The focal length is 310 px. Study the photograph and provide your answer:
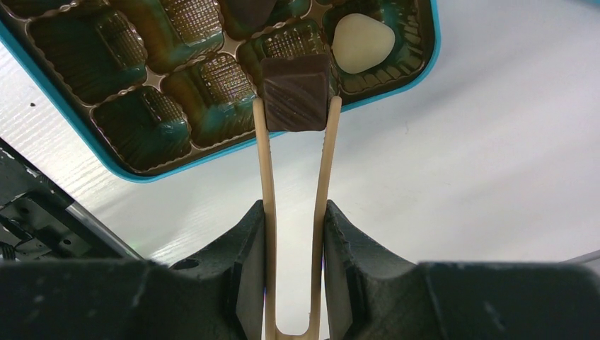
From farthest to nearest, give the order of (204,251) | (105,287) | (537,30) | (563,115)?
(563,115) > (537,30) > (204,251) > (105,287)

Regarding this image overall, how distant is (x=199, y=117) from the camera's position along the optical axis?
18.0 centimetres

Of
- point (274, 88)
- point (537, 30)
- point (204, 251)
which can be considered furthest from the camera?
point (537, 30)

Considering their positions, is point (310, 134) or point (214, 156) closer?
point (214, 156)

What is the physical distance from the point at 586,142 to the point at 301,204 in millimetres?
222

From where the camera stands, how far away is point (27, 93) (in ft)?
0.669

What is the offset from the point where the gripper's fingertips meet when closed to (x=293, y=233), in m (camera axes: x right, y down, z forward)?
(-0.003, 0.038, 0.122)

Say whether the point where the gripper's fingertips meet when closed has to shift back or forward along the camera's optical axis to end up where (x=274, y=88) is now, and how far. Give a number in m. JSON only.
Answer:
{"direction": "back", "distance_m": 0.041}

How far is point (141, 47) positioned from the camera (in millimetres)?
148

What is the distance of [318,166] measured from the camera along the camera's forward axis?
0.236 meters

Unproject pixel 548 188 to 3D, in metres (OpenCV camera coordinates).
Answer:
(0.206, 0.014, 0.250)

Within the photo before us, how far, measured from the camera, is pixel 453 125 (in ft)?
0.722

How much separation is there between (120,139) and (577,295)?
19.4cm

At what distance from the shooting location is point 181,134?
0.198 meters

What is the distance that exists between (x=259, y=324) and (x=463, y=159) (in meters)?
0.205

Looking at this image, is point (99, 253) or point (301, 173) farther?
point (99, 253)

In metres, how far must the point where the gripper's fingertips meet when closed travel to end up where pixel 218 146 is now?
0.057

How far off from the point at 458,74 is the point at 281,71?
0.488 feet

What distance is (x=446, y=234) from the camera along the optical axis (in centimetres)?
27.5

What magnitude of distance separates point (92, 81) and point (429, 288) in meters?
0.188

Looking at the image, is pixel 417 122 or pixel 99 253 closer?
pixel 417 122

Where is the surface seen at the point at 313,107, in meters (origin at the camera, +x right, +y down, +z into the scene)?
(0.006, -0.024, 0.113)

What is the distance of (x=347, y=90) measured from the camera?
6.33 inches

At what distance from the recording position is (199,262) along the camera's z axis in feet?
0.244

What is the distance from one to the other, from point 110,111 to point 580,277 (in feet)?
0.641

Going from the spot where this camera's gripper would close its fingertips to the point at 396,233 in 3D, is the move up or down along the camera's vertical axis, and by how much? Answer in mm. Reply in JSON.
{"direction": "down", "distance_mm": 39}

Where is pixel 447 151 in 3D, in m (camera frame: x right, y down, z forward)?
(0.113, -0.015, 0.231)
